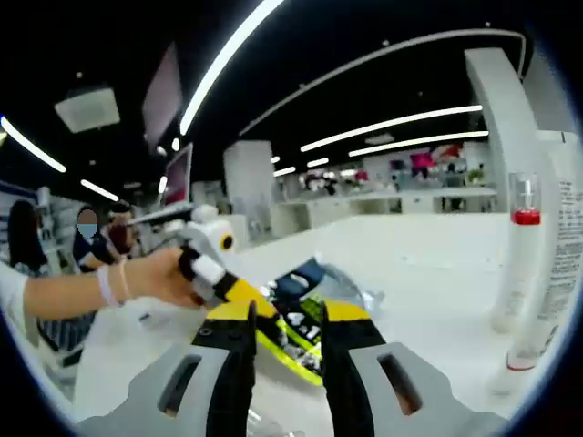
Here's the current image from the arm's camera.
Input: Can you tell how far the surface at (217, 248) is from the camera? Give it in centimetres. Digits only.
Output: 24.6
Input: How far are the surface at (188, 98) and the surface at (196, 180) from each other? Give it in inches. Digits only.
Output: 109.4
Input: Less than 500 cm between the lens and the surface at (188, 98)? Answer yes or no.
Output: yes
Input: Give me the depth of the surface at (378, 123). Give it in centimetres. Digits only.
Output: 396.3
